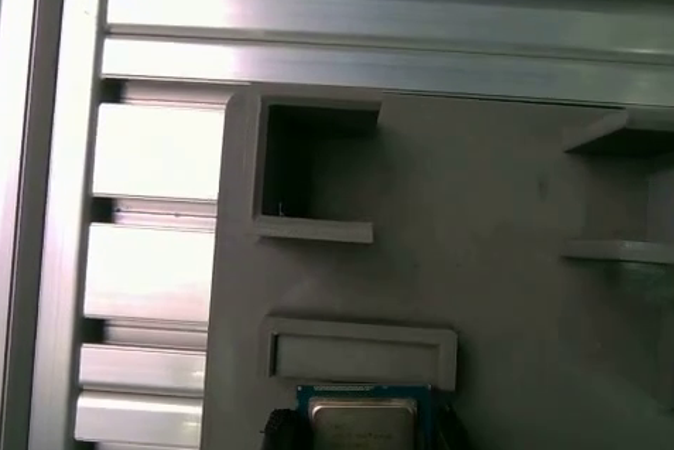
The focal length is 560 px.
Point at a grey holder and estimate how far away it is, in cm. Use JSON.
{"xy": [669, 179], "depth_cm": 16.3}
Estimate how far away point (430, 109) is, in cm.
17.9
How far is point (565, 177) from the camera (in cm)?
17.7
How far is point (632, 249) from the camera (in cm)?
13.7
